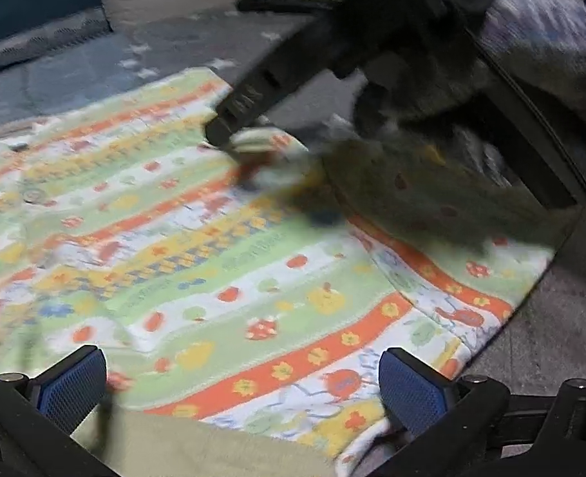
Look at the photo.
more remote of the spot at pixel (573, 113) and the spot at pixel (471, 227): The spot at pixel (471, 227).
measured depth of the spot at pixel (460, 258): 0.216 meters.
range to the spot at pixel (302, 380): 0.166 meters.
